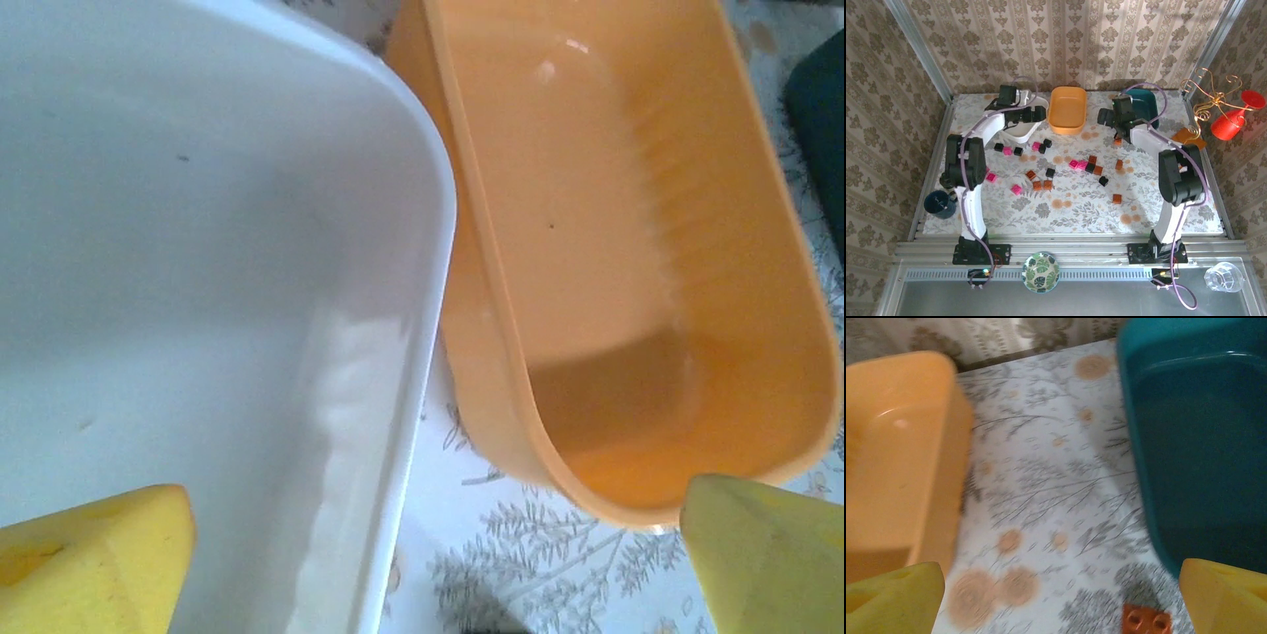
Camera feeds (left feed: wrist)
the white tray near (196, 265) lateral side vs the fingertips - left
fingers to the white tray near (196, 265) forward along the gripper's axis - 9.9 cm
